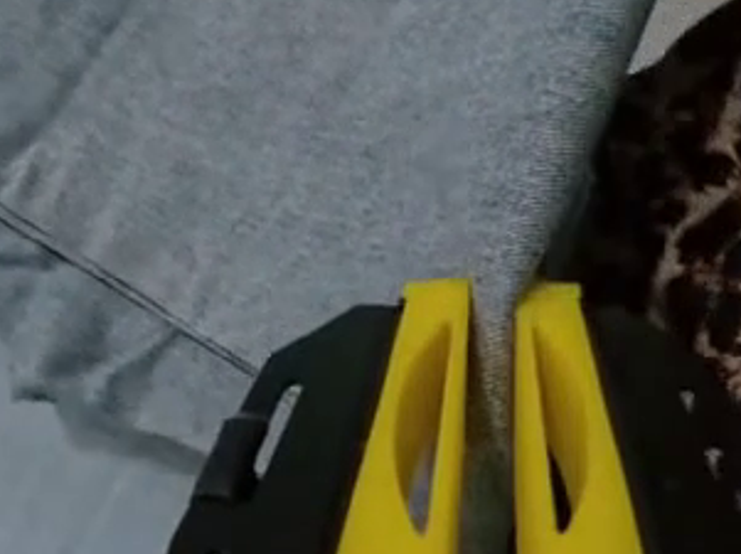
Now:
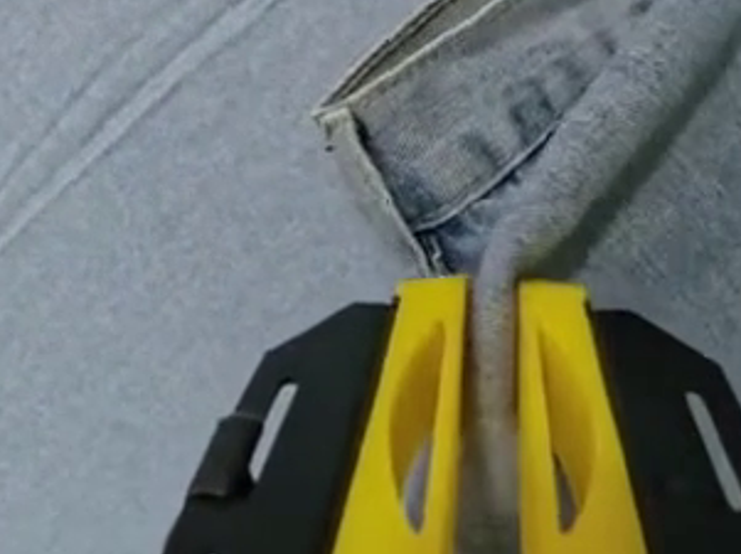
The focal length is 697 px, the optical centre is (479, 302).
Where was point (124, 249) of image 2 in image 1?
out of view
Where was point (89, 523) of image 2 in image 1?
out of view
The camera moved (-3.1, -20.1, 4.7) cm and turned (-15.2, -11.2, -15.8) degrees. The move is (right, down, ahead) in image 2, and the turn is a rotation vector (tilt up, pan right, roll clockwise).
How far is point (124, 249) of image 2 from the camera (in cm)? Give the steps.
Match in image 1: out of view, so can't triangulate
Depth by eye ≈ 20.4 cm
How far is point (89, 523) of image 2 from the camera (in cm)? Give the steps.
Match in image 1: out of view, so can't triangulate
Depth by eye ≈ 23.5 cm
